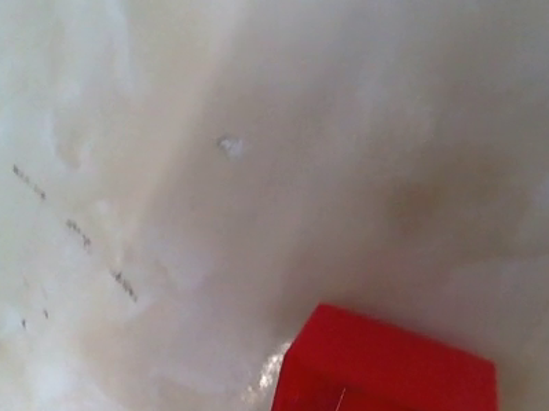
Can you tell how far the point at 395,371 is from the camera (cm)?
8.3 cm
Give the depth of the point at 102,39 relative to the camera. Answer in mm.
102 mm
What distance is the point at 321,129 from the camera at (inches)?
3.6 in
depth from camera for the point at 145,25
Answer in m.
0.099 m
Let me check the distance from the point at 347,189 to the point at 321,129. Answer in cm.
1.1 cm
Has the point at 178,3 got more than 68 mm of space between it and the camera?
yep
